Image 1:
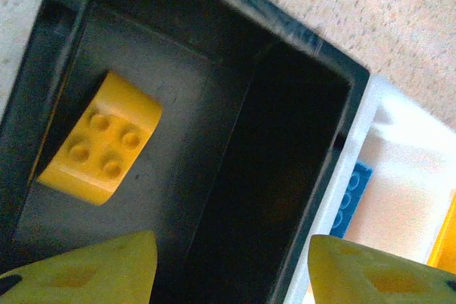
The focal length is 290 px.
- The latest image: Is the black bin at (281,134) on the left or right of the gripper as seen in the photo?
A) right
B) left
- A
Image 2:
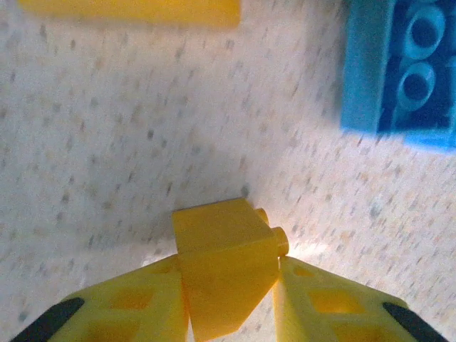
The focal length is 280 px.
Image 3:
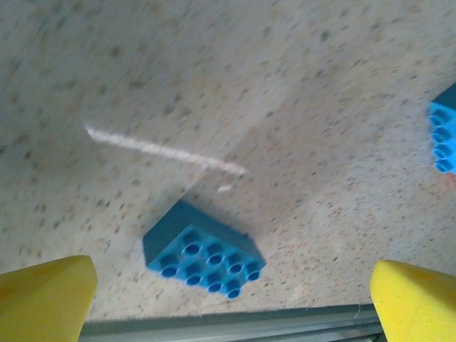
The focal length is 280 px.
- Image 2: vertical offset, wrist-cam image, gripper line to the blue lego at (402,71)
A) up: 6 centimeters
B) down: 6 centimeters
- A
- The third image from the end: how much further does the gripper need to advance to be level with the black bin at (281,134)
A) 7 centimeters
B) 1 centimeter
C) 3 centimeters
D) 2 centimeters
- A
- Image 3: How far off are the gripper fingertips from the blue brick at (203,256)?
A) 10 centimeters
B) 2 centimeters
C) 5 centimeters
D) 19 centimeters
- C
